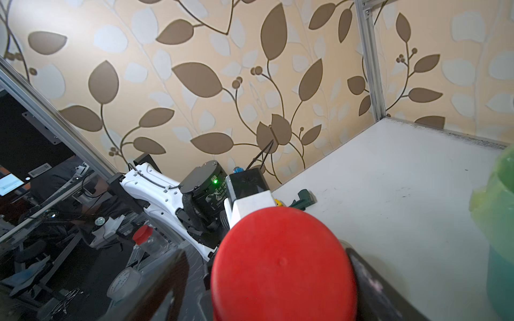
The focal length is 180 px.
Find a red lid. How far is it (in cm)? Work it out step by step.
Position in the image: (282, 274)
Edges: (213, 263), (350, 263)
Size in pixels = 350 - 213 = 137 px
Physical size ~ 5.8 cm
Distance = focal length * physical size / size in pixels = 180 * 5.8 / 137 = 7.6 cm
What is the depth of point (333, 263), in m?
0.075
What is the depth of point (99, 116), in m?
0.568
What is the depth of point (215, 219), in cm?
27.2
